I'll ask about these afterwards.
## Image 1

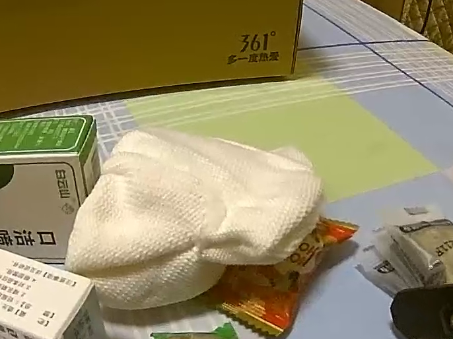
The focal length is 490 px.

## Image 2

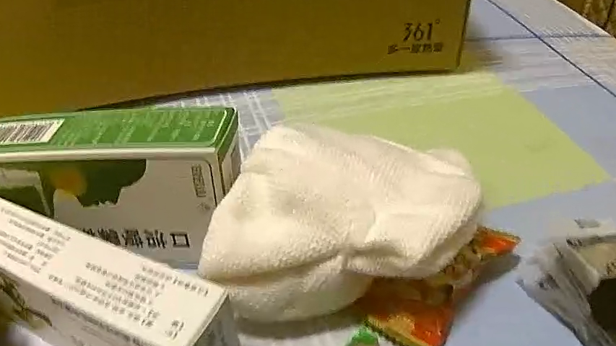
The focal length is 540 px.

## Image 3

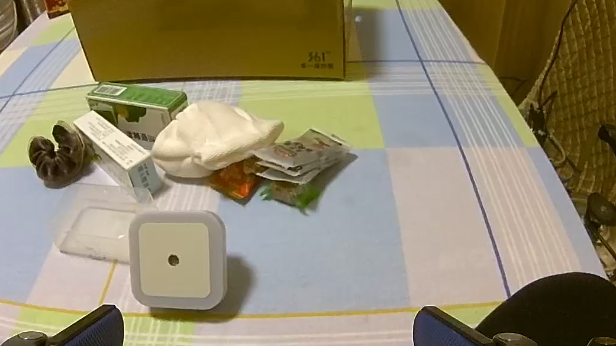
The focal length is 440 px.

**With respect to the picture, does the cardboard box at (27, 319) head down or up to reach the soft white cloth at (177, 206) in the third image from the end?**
Up

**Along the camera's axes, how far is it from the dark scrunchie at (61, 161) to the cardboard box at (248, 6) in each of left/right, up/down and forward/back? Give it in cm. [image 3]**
18.3 centimetres to the right, then 17.4 centimetres up, then 4.8 centimetres forward

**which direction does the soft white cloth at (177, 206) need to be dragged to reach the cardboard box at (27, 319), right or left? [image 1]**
Left

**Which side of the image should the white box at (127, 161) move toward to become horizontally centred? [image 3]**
Right

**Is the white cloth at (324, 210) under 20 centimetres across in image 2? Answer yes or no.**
Yes

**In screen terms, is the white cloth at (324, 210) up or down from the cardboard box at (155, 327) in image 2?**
Up

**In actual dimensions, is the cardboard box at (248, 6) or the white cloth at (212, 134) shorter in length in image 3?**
The white cloth

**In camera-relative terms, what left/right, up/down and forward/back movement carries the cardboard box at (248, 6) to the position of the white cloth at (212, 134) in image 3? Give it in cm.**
2.6 centimetres to the left, then 15.7 centimetres down, then 7.9 centimetres back

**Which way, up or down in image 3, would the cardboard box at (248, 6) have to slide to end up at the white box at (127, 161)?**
Down

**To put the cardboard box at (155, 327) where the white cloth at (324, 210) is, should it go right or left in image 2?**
Right

